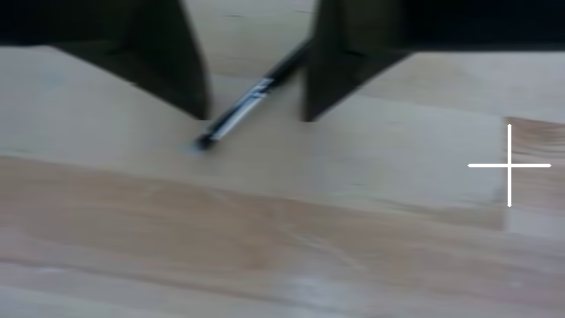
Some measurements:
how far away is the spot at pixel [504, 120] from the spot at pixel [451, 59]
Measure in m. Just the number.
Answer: 0.030
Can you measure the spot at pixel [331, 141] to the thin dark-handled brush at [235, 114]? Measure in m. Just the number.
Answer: 0.036
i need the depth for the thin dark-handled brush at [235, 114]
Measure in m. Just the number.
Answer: 0.105
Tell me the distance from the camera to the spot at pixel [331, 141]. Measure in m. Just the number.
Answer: 0.103
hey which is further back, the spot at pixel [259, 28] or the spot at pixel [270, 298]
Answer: spot at pixel [259, 28]
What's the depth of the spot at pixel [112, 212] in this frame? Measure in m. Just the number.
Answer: 0.099
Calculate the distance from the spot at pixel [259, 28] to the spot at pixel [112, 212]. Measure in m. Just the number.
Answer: 0.087
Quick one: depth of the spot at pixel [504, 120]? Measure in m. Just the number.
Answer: 0.106
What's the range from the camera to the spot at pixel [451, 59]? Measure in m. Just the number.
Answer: 0.111
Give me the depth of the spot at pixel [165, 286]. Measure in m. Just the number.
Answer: 0.093
